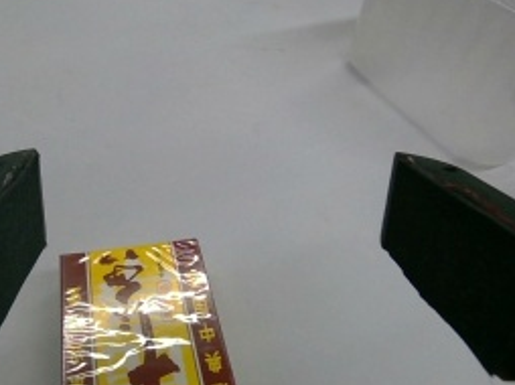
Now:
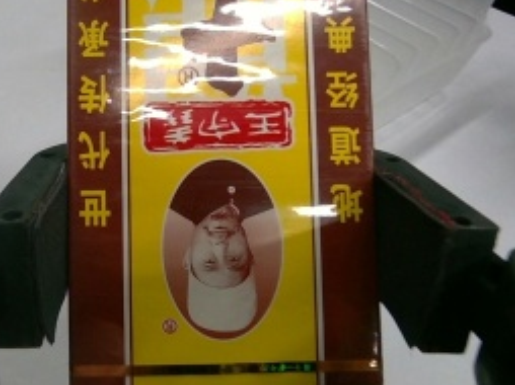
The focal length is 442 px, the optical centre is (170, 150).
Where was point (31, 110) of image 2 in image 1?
[252, 81]
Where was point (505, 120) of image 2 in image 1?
out of view
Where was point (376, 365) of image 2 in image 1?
out of view
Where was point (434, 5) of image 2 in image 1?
out of view
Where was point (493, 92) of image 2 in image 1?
out of view
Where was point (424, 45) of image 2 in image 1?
out of view
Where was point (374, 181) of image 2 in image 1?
on the gripper
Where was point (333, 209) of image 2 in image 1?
out of view
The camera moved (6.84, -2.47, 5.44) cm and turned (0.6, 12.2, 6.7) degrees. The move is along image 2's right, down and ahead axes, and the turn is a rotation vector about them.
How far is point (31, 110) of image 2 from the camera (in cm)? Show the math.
In image 1: (252, 81)
Lens distortion: small
Without the rotation = (252, 81) rotated by (-0.6, -12.2, -6.7) degrees = (149, 83)
Disparity in x = 149 − 31 = 118 px
Pixels from centre = 149 − 170 = -21 px
Depth = (focal length × move right − pixels from centre × move ahead) / disparity = (442 × 6.84 − (-21) × 5.44) / 118 = (3023.28 − (-114.24)) / 118 = 3137.52 / 118 = 26.6 cm
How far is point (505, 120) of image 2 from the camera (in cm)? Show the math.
In image 1: out of view, so can't triangulate
Depth ≈ 32.7 cm
